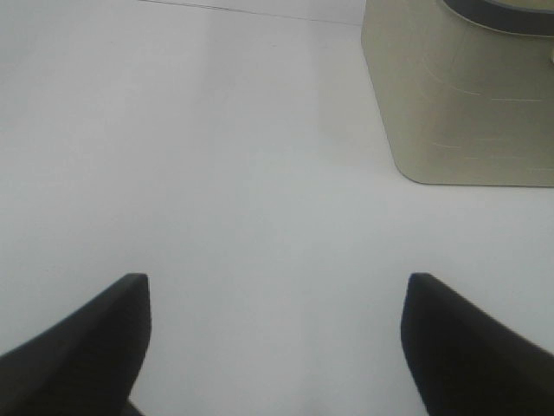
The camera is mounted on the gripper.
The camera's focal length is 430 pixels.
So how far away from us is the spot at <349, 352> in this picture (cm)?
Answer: Around 34.4 centimeters
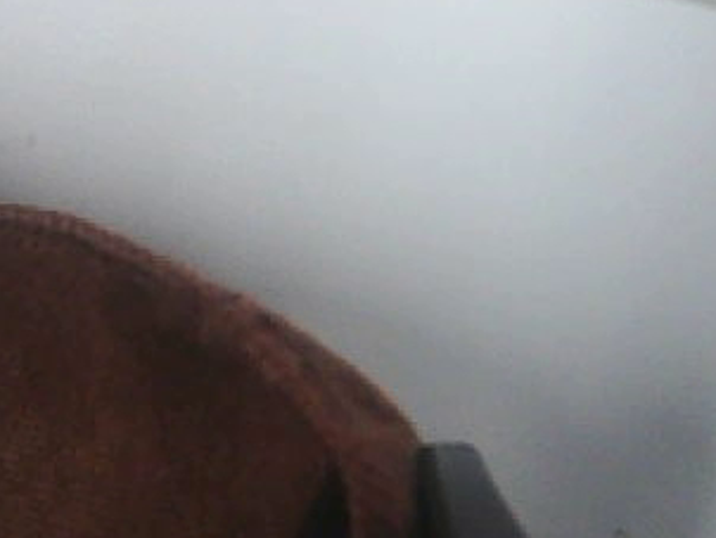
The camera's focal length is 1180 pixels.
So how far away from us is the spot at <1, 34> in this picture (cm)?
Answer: Around 22.3 centimeters
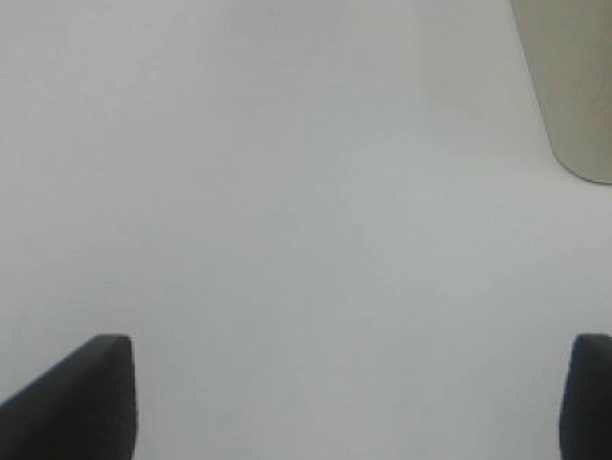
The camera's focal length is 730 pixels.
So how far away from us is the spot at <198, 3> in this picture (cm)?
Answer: Around 55.6 centimeters
